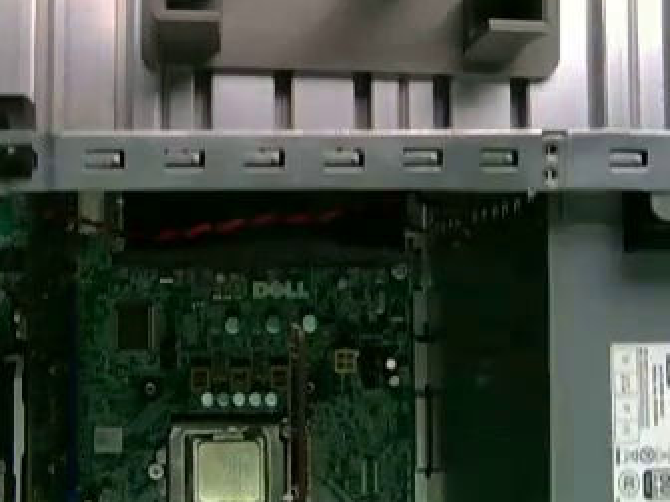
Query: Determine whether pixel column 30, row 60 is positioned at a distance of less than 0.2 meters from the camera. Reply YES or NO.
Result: NO
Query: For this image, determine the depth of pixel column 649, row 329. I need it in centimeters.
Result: From the lens, pixel column 649, row 329 is about 24.7 centimeters away.
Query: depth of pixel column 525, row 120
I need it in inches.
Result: Relative to the camera, pixel column 525, row 120 sits at a depth of 16.1 inches.
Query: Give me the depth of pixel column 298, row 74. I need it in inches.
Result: In camera coordinates, pixel column 298, row 74 has a depth of 15.5 inches.
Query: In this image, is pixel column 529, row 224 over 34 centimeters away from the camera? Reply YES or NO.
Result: NO
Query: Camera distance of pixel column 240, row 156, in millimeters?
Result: Looking through the camera, pixel column 240, row 156 is about 217 millimeters away.
